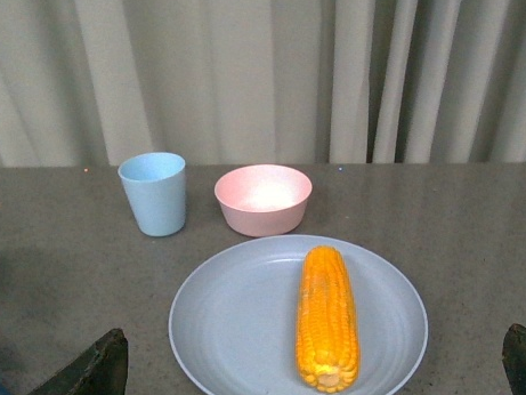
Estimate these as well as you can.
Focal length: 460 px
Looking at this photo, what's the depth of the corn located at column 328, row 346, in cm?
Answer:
about 33.9cm
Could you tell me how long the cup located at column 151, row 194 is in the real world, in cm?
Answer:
about 10.1cm
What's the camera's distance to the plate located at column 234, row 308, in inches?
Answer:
about 17.1in
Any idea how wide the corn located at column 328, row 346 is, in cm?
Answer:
about 4.9cm
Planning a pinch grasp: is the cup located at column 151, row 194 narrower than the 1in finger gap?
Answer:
no
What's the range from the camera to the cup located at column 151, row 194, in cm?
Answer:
about 50.6cm
